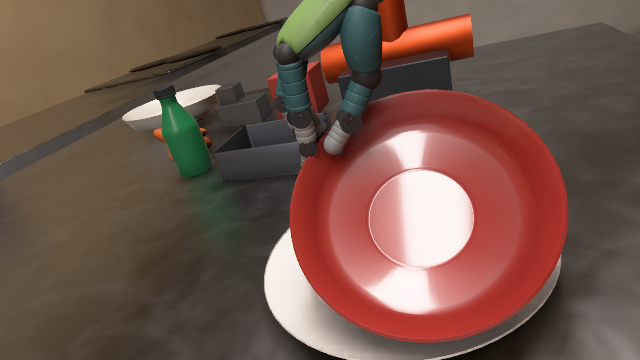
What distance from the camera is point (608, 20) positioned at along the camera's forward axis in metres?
3.89

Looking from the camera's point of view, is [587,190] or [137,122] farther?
[137,122]

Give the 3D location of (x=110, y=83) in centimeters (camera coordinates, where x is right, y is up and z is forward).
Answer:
(-108.9, 50.2, 212.0)

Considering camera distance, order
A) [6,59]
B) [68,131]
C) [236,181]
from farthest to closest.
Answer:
1. [6,59]
2. [68,131]
3. [236,181]

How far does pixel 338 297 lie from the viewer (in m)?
0.27

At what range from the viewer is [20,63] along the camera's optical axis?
2027 millimetres

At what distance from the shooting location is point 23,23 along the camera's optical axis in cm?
206.0

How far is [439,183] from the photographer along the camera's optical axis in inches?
12.14

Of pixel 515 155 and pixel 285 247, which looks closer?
pixel 515 155

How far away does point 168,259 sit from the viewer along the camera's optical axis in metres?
0.46

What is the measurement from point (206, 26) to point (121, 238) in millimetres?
3437

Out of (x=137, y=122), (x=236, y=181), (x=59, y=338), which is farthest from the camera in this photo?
(x=137, y=122)

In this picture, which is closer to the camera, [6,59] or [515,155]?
[515,155]

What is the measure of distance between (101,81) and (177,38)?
0.91 m

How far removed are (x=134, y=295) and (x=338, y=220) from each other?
0.24m

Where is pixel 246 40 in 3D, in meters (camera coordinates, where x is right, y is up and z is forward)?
(-0.498, 0.945, 2.763)

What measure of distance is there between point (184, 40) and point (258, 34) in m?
0.70

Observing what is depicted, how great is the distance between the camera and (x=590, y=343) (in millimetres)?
248

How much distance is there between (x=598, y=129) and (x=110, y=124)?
1328 millimetres

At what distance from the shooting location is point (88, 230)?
0.59 metres

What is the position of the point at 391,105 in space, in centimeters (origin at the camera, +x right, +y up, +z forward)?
(5.6, 5.8, 31.8)

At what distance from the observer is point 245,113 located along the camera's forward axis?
88.9cm

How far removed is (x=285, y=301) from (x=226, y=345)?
5.8 cm
